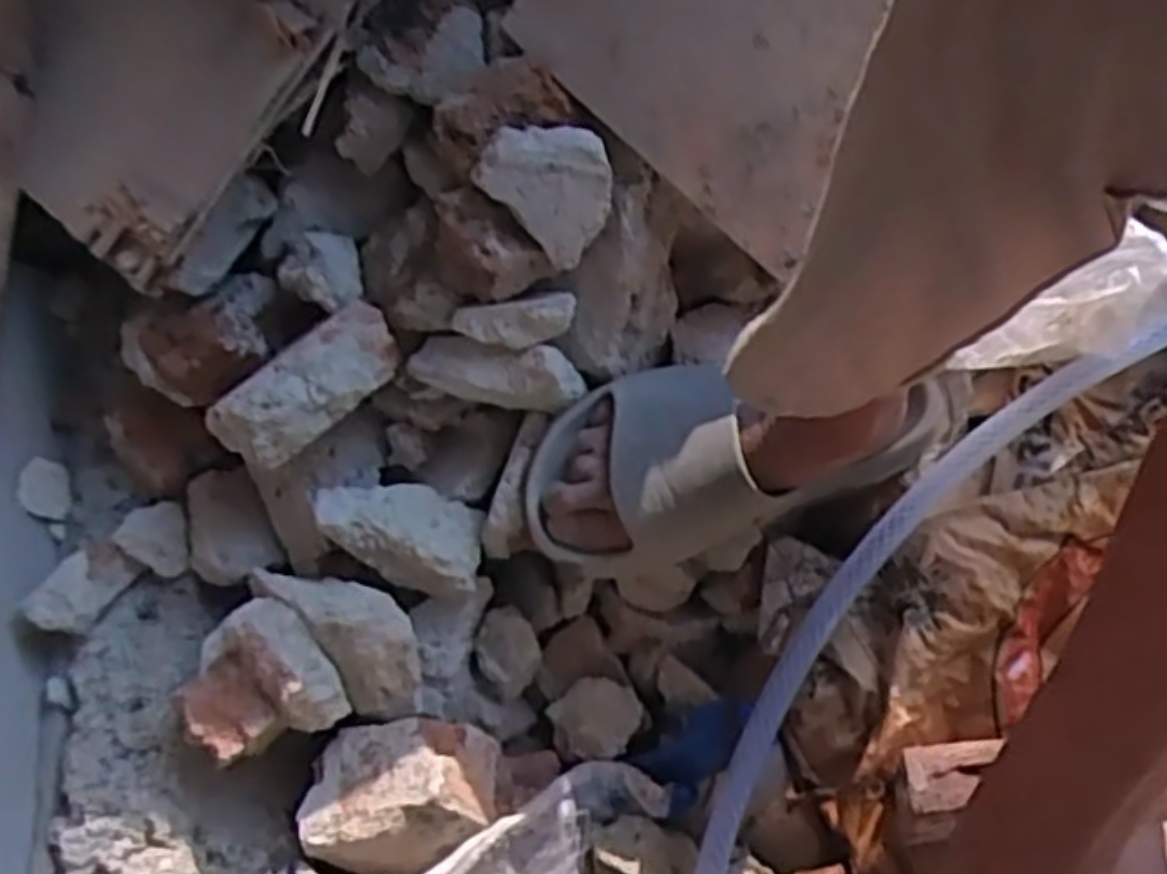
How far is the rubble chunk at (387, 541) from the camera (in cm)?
65.3
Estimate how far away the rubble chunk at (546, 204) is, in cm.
59.5
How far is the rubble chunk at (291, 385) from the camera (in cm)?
60.4
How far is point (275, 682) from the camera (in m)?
0.583
